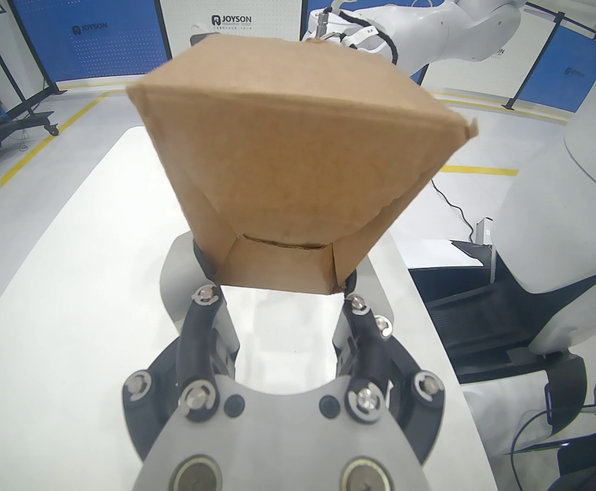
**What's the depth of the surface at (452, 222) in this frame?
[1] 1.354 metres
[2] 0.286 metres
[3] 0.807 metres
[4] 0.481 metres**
1

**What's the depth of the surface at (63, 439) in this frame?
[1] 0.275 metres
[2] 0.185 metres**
2

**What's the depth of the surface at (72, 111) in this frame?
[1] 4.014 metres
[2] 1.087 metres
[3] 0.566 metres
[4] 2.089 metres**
4

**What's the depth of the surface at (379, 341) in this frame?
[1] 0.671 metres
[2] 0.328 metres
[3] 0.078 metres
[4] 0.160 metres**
3

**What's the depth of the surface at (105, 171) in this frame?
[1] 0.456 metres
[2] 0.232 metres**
1

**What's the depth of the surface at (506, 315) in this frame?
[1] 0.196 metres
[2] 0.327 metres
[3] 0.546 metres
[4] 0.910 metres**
3

